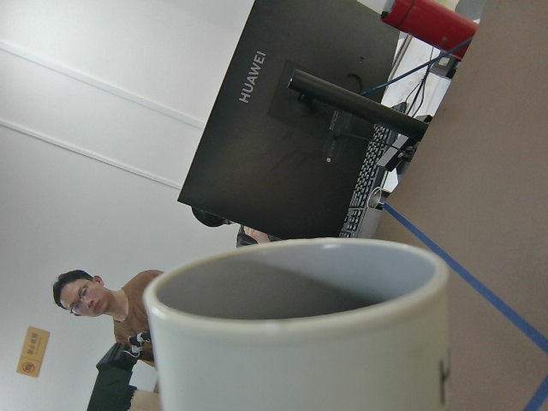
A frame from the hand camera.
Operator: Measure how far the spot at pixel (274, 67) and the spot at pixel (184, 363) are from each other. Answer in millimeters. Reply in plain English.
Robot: The estimated distance from the spot at pixel (184, 363) to the spot at pixel (274, 67) is 737 millimetres.
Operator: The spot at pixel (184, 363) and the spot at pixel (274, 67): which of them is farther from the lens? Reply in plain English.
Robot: When the spot at pixel (184, 363) and the spot at pixel (274, 67) are compared by camera distance, the farther is the spot at pixel (274, 67).
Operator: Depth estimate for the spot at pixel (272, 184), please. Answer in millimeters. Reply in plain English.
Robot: The spot at pixel (272, 184) appears at a camera distance of 748 millimetres.
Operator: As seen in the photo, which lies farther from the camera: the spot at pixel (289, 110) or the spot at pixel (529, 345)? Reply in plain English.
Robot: When the spot at pixel (289, 110) and the spot at pixel (529, 345) are compared by camera distance, the farther is the spot at pixel (289, 110).
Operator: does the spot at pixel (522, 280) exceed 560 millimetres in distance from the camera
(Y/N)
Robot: N
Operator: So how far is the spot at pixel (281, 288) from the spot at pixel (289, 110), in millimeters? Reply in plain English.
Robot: The 3D distance between the spot at pixel (281, 288) and the spot at pixel (289, 110) comes to 647 millimetres.
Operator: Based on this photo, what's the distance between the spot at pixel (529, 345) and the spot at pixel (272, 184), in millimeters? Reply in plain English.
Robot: From the spot at pixel (529, 345) to the spot at pixel (272, 184) it is 489 millimetres.
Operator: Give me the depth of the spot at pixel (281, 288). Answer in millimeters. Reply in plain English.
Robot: The range from the camera to the spot at pixel (281, 288) is 155 millimetres.
